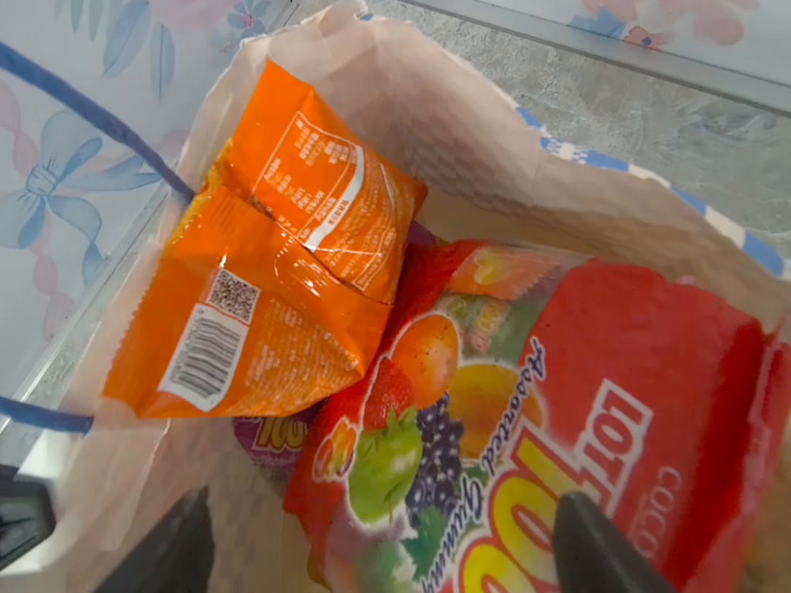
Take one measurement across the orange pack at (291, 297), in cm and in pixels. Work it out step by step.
Physical size ≈ 7.7 cm
Edges: (171, 235), (379, 343)
Size in the image = sqrt((379 - 171)^2 + (343 - 235)^2) = 234 px
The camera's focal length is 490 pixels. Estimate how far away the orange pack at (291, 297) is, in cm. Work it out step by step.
Depth = focal length * physical size / size in the image = 490 * 7.7 / 234 = 16.1 cm
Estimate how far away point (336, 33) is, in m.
0.179
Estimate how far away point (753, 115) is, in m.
0.405
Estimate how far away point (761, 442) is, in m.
0.117
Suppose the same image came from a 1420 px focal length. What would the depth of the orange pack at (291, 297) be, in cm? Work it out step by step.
Depth = focal length * physical size / size in the image = 1420 * 7.7 / 234 = 46.7 cm
